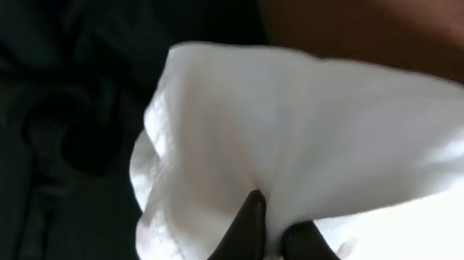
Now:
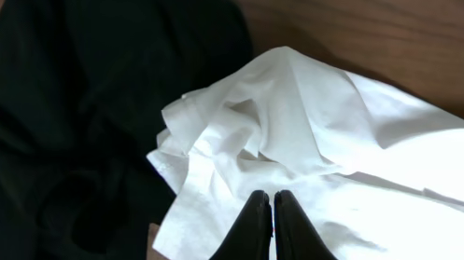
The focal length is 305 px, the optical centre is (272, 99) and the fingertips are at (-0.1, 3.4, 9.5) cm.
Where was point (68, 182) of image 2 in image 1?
[54, 99]
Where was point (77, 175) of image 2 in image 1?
[64, 94]
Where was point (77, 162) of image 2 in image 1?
[64, 80]
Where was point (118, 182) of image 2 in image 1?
[110, 105]
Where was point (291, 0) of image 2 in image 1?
out of view
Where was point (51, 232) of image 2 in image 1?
[41, 150]
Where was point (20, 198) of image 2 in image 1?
[3, 114]
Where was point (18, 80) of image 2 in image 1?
out of view
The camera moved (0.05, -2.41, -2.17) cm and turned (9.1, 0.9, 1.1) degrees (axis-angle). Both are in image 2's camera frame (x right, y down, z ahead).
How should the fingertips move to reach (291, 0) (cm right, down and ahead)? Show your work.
In image 1: out of view, so can't triangulate
Estimated depth ≈ 29.1 cm
Right of the camera = (x − centre x) × depth ÷ focal length = (291 − 272) × 29.1 ÷ 305 = 1.8 cm
Down from the camera = (y − centre y) × depth ÷ focal length = (0 − 99) × 29.1 ÷ 305 = -9.4 cm
Offset = (right, down, depth) − fingertips = (1.8, -9.4, 29.1) − (-0.1, 3.4, 9.5) = (1.9, -12.8, 19.6) cm
If I closed now, would that point be between the fingertips? no
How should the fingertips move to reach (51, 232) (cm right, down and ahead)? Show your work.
In image 1: (41, 150)
Lens distortion: small
With the camera's turn undone = (41, 150) rotated by (-9.1, -0.9, -1.1) degrees = (25, 207)
Disparity in x = 25 − 51 = -26 px
Pixels from centre = 25 − 272 = -247 px
Depth = (focal length × move right − pixels from centre × move ahead) ÷ disparity = (305 × 0.05 − (-247) × (-2.17)) ÷ (-26) = (15.25 − 535.99) ÷ (-26) = -520.74 ÷ (-26) = 20.0 cm
Right of the camera ≈ -14.8 cm
Down from the camera ≈ 8.9 cm
Offset = (right, down, depth) − fingertips = (-14.8, 8.9, 20.0) − (-0.1, 3.4, 9.5) = (-14.7, 5.5, 10.5) cm
If I closed now, would that point be between the fingertips? no
